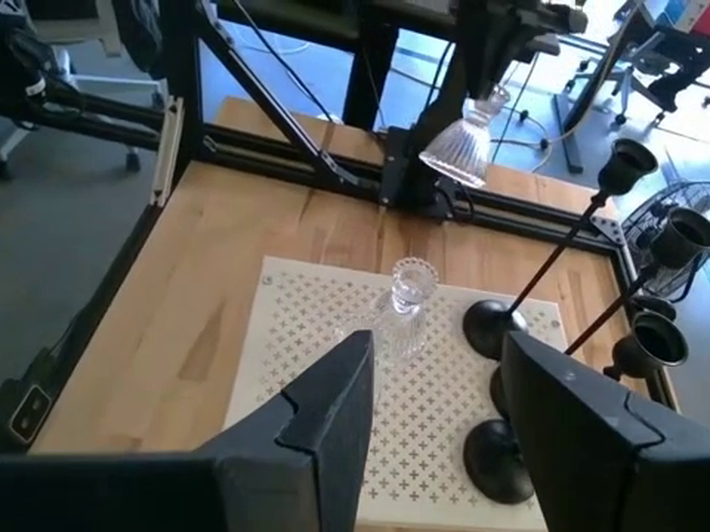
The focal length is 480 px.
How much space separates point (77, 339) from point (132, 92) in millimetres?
1753

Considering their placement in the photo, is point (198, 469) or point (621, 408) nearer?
point (198, 469)

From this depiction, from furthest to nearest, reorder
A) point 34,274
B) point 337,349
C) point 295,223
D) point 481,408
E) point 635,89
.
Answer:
point 635,89
point 34,274
point 295,223
point 481,408
point 337,349

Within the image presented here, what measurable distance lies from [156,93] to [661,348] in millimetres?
2174

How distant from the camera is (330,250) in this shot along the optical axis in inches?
27.85

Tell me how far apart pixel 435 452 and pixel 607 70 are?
270.3 centimetres

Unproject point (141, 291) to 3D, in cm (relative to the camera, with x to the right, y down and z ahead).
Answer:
(-25.9, 3.2, 61.0)

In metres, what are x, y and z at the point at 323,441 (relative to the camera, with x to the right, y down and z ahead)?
(-0.004, 0.022, 0.061)

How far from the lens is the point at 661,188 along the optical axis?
261.6 centimetres

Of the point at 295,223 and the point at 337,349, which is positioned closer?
the point at 337,349

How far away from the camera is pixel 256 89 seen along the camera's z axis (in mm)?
669

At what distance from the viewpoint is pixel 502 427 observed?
39.6 cm

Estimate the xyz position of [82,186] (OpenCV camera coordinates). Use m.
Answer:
(-0.962, -0.281, 1.787)

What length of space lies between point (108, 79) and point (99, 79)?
0.100 ft

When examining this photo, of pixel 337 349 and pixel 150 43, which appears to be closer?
pixel 337 349

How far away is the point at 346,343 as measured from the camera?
3.71 inches

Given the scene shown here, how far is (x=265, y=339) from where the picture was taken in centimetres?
42.7

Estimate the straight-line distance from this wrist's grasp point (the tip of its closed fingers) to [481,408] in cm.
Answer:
34.4

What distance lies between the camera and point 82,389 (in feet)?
1.731

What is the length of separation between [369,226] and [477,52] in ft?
1.189

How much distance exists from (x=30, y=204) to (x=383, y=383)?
1714 mm

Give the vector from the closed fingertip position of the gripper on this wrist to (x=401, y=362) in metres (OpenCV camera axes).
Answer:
(0.022, 0.070, 0.328)

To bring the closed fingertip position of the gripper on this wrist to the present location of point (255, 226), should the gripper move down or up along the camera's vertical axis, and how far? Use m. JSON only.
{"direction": "up", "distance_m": 0.075}

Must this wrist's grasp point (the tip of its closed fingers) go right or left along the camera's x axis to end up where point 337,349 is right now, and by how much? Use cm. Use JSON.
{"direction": "left", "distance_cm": 2.4}

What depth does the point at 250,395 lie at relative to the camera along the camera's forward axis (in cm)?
39.3

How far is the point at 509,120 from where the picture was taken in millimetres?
2708

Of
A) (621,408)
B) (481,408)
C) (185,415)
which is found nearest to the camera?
(621,408)
